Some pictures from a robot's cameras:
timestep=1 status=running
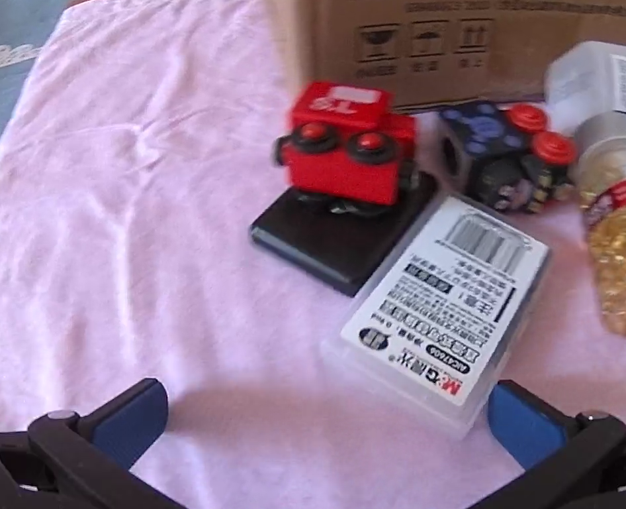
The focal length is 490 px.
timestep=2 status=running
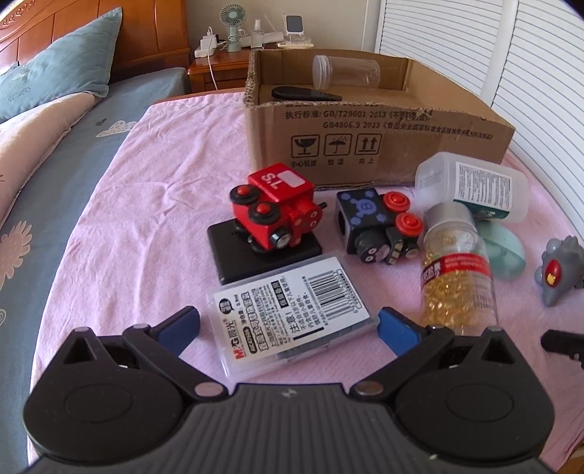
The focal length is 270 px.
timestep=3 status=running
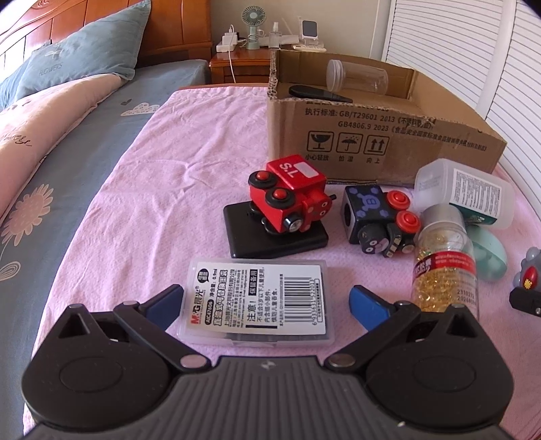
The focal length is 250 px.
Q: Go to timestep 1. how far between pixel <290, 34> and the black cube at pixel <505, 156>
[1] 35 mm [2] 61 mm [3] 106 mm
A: 3
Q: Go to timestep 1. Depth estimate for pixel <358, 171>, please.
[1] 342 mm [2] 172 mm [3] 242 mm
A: 2
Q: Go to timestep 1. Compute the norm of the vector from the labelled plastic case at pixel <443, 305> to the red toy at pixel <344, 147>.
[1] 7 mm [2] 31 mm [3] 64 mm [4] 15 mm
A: 3
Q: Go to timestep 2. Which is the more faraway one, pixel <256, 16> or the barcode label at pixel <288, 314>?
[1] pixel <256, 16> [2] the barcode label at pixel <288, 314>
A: 1
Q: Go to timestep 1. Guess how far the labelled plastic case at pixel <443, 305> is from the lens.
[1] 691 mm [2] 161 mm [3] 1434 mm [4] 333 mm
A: 2
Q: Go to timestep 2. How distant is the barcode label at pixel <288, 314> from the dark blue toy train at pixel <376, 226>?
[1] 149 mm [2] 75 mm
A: 2
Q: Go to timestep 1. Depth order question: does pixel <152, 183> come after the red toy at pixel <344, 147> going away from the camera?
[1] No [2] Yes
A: 2
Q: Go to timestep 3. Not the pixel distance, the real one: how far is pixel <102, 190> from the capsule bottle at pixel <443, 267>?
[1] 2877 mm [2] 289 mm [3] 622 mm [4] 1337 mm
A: 2
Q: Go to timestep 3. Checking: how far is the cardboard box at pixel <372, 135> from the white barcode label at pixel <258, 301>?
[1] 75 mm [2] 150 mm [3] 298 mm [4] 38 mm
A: 2
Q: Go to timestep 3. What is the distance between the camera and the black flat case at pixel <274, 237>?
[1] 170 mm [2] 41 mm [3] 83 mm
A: 1
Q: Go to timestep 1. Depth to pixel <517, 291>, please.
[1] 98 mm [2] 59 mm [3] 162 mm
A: 3
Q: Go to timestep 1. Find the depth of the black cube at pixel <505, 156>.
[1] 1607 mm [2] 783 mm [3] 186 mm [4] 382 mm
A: 3
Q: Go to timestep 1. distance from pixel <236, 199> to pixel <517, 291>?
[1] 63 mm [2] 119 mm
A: 2
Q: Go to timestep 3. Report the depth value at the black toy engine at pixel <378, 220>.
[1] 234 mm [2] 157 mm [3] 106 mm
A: 2
